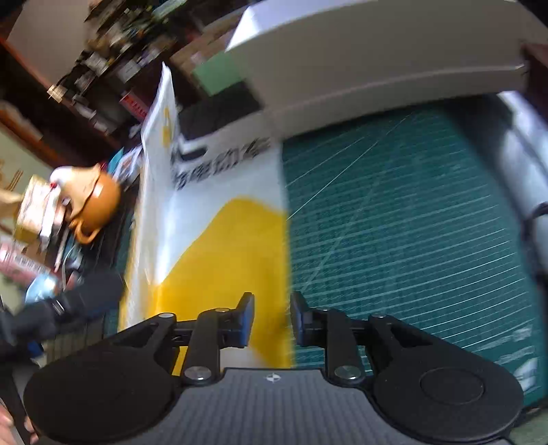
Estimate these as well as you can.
What's the distance from my viewpoint to the spot at <435, 219>?
15.6 centimetres
How far back from the lens is the spot at <244, 208>?
23.8 centimetres
How far does the camera sit from the spot at <452, 135>?
17.3 centimetres
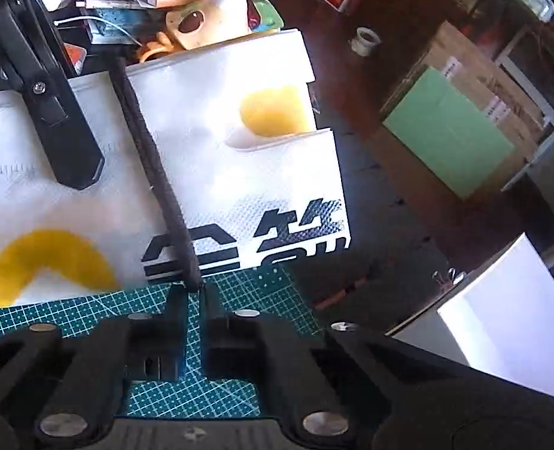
What's the distance from my viewpoint to the spot at <483, 231>?
157.7 centimetres
How far back from the lens is the spot at <521, 158>?
146.5 centimetres
How far does the camera sit from the spot at <430, 206>?
149.2 centimetres
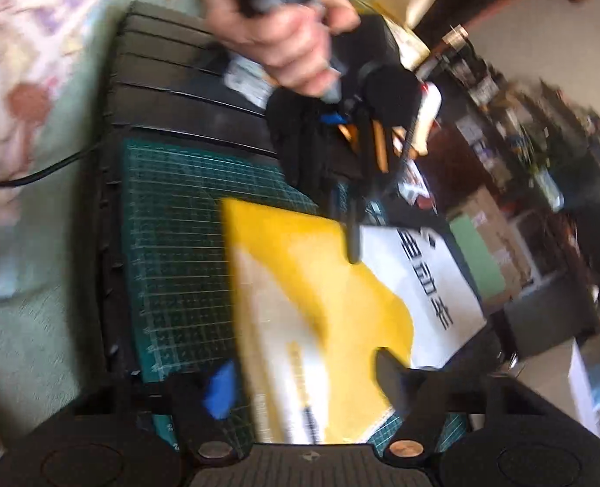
What's the distance from my viewpoint to the spot at <425, 321>?
31.1 centimetres
How far back from the lens is the spot at <34, 287>?
14.4 centimetres
How far does the camera sit from the spot at <429, 335>?
30.1 centimetres
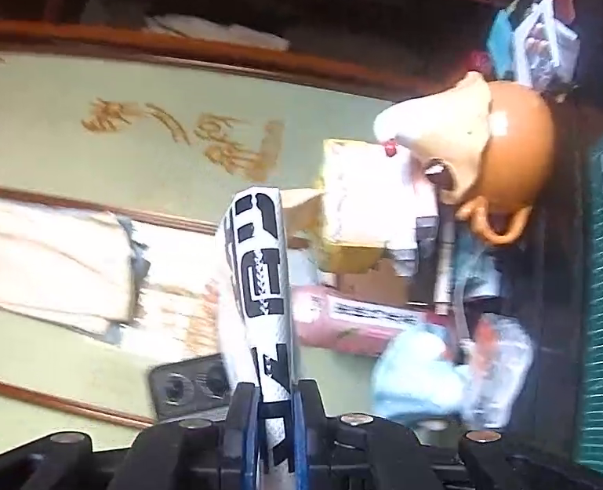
What's the distance from my viewpoint to the spot at <76, 444>?
8.0 centimetres
How far back from the lens is the spot at <468, 255>?
52.0 centimetres
How far does the camera sit from the spot at <551, 216>?
42.3 centimetres
